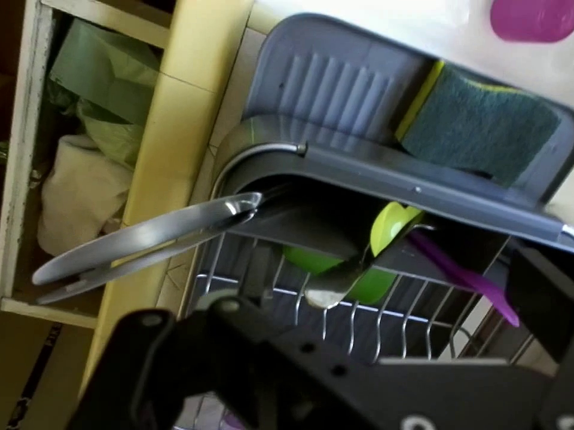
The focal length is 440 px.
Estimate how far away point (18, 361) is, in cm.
111.2
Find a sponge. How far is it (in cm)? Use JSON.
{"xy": [478, 127], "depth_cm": 35.5}
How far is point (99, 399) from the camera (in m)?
0.083
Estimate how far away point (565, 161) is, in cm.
40.5
